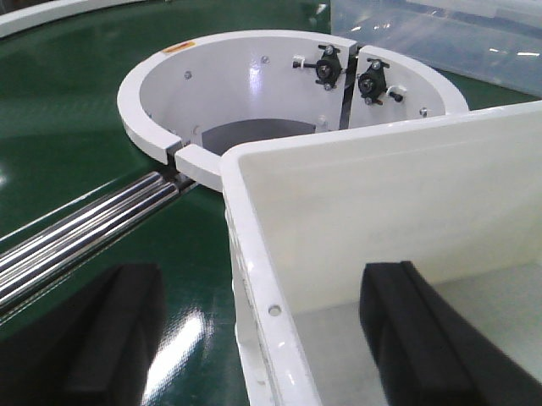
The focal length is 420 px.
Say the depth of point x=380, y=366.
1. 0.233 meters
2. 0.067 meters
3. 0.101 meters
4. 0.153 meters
3
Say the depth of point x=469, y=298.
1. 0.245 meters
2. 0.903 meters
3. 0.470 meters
3
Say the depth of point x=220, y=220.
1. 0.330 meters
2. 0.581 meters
2
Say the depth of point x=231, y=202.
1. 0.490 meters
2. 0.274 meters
2
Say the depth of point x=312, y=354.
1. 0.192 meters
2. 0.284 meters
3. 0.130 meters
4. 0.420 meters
4
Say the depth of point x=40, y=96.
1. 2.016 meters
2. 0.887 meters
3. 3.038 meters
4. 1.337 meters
2
